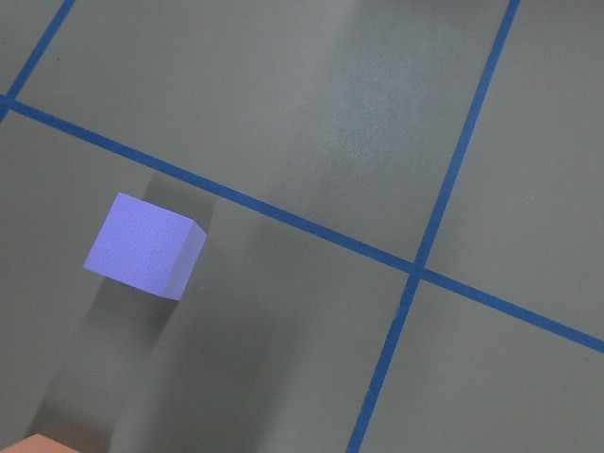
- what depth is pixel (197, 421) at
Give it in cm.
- approx. 35.2 cm
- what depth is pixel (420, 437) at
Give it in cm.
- approx. 35.7 cm
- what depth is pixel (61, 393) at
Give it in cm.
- approx. 35.1 cm
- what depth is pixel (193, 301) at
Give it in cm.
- approx. 37.0 cm
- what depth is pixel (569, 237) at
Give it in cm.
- approx. 39.7 cm
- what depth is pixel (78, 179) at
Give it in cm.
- approx. 38.7 cm
